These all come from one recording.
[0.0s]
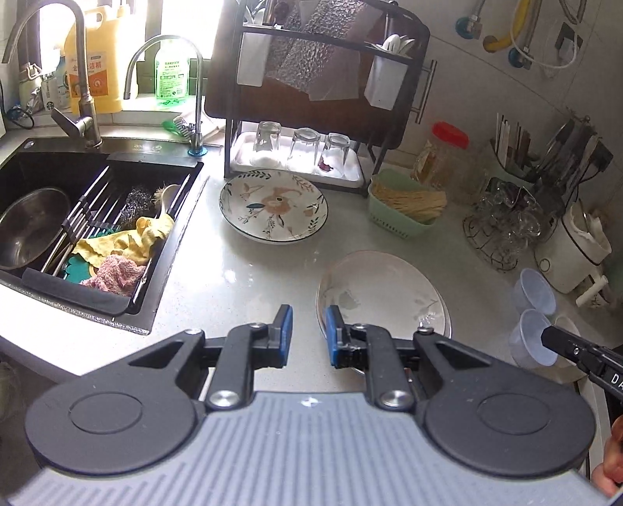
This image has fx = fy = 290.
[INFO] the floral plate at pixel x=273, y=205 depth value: 50.3 cm
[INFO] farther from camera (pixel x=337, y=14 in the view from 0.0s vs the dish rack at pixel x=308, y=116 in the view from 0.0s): The dish rack at pixel x=308, y=116 in the view from 0.0s
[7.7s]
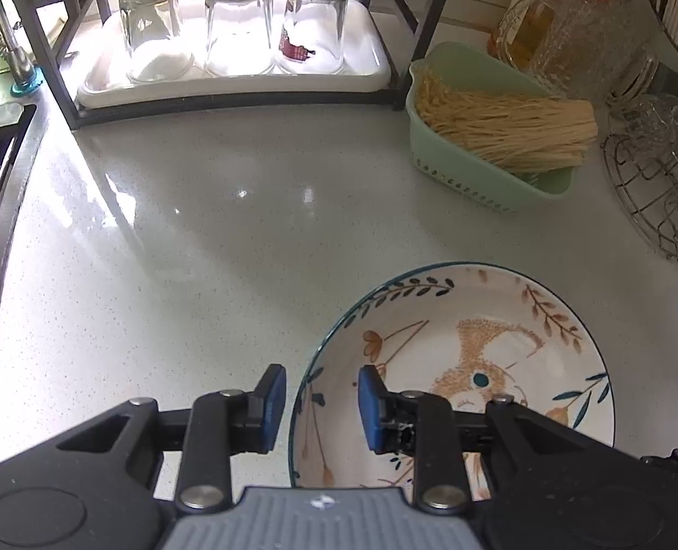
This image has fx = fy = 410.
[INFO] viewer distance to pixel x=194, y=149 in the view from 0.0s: 57.3 cm
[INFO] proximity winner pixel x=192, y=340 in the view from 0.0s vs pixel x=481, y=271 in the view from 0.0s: Pixel x=192, y=340 in the view from 0.0s
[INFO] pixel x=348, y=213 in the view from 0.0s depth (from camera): 54.2 cm
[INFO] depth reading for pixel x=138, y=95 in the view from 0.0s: 63.5 cm
